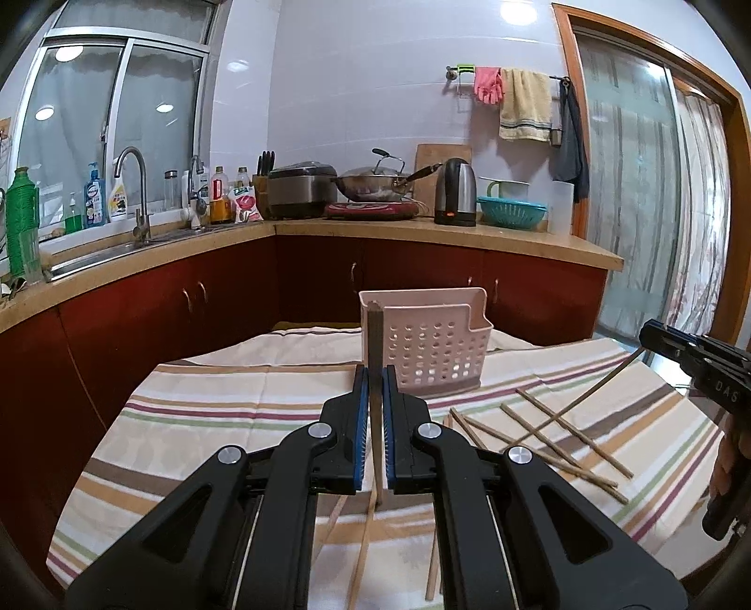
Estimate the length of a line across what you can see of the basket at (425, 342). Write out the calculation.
Physical size ≈ 15.6 cm
Opposite edges: (425, 289), (429, 397)
Size in the image = √((429 - 425)² + (397 - 289)²) = 108 px
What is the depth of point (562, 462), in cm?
25.7
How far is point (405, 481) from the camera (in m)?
0.06
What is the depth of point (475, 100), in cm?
104.0
